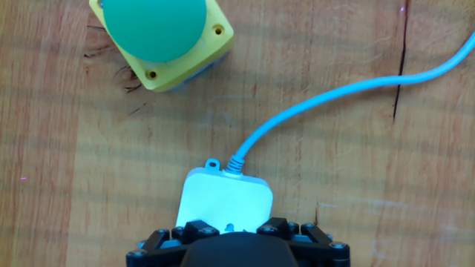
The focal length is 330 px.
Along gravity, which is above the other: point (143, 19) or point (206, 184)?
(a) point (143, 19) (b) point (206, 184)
(a)

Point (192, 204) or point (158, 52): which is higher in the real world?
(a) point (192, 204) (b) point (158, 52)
(b)

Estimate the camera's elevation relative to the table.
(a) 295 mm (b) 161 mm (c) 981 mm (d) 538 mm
(a)

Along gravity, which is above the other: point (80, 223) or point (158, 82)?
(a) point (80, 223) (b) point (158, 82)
(b)

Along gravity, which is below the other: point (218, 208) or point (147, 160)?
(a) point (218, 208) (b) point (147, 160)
(b)

